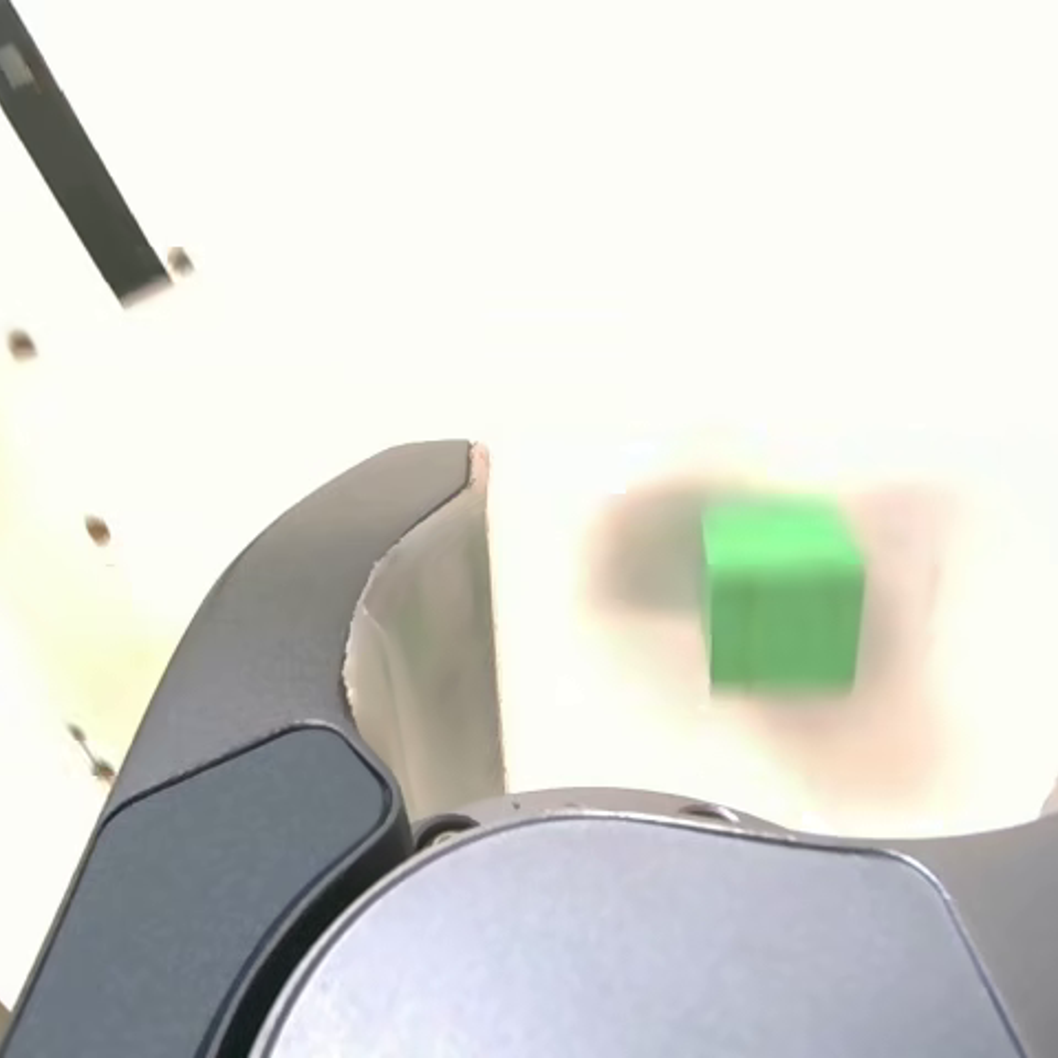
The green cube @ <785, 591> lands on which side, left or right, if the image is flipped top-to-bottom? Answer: right
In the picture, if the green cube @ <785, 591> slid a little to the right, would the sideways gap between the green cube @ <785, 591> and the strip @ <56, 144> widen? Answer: yes
